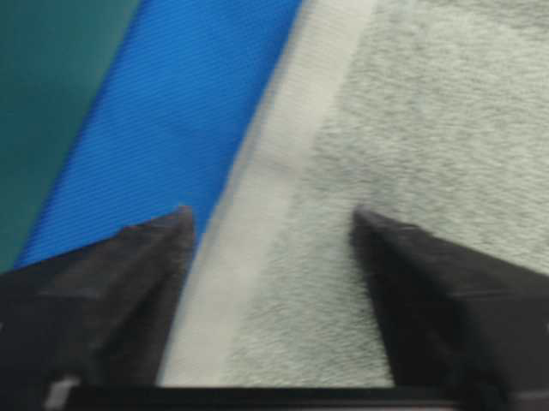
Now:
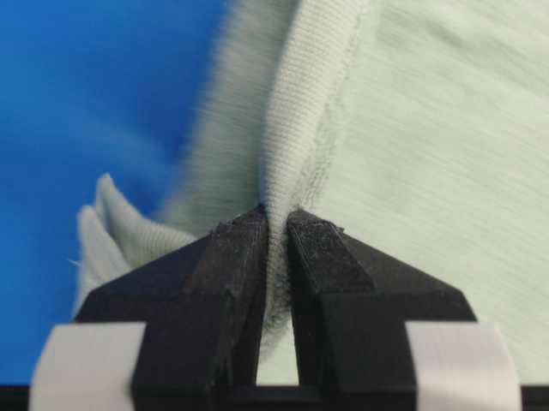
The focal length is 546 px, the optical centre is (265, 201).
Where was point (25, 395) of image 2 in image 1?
on the gripper
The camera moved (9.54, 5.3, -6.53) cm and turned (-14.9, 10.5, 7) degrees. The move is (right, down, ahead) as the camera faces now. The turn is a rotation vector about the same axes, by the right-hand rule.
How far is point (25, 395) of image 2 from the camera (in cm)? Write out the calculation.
Match in image 1: it moves with the camera, so can't triangulate
Depth by eye ≈ 8.7 cm
